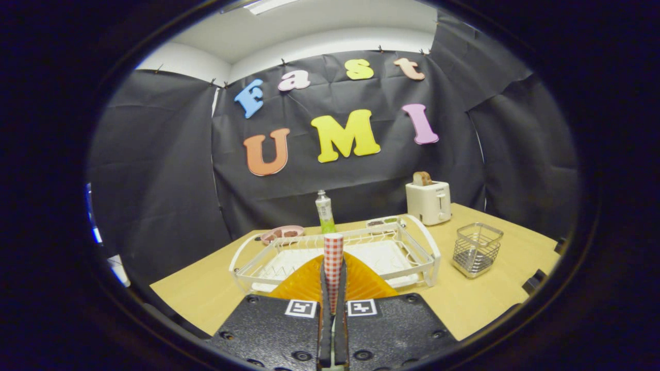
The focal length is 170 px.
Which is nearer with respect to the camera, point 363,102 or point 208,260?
point 208,260

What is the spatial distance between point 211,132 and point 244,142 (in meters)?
0.36

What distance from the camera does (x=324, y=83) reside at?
34.89 inches

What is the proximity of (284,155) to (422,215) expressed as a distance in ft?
2.73

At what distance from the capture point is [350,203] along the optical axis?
0.93 meters

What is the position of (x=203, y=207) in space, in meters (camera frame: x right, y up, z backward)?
(-0.868, -0.138, -0.832)

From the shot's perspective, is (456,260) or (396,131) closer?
(456,260)

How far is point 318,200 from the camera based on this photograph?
0.66 meters

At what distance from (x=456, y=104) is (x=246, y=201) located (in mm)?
1617

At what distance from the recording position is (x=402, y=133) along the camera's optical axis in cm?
86.0

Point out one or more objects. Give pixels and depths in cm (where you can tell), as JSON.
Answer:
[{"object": "orange plate", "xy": [361, 283]}, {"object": "wire basket", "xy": [477, 249]}, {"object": "table", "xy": [490, 299]}, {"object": "white dish rack", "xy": [412, 242], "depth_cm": 35.0}]

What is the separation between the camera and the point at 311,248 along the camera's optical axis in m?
0.55

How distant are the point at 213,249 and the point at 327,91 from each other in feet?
4.66

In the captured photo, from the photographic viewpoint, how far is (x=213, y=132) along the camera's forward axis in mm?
943

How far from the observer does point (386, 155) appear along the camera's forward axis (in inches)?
35.04

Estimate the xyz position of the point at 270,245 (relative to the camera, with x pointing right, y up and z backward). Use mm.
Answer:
(-206, -207, -480)

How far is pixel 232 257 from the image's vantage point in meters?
0.52

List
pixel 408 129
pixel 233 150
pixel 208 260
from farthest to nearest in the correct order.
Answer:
1. pixel 233 150
2. pixel 408 129
3. pixel 208 260
